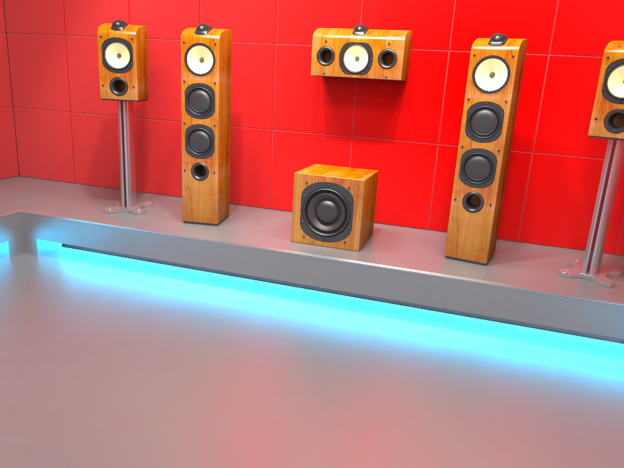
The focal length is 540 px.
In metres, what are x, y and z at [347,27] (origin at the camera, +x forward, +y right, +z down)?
(3.03, 0.20, -1.16)

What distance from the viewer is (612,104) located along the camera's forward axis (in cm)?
226

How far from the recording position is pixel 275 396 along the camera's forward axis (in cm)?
186

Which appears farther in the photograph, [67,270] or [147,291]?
[67,270]

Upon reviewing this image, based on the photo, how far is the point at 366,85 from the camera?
3078mm

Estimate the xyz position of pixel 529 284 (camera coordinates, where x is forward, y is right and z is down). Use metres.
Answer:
(2.36, 0.95, 0.22)

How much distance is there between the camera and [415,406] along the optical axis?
185 cm

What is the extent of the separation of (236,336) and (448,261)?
3.55 feet

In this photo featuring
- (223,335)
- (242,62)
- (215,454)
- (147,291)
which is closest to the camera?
(215,454)

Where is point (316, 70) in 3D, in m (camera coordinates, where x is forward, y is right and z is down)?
(2.91, 0.02, -0.88)

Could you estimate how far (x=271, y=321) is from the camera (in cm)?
244

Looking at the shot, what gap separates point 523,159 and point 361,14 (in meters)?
1.19

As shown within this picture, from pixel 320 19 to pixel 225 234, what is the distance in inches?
52.6

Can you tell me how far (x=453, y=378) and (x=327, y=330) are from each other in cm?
59

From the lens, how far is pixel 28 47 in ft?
12.2

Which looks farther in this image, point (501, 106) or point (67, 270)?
point (67, 270)

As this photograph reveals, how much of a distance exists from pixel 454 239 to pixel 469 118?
58 cm

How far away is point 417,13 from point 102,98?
177cm

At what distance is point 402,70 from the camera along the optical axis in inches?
110

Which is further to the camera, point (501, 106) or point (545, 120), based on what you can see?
point (545, 120)

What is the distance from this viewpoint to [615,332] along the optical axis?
224cm

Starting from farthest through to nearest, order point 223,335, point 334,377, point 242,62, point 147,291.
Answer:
1. point 242,62
2. point 147,291
3. point 223,335
4. point 334,377

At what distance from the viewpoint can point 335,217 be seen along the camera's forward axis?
268 cm
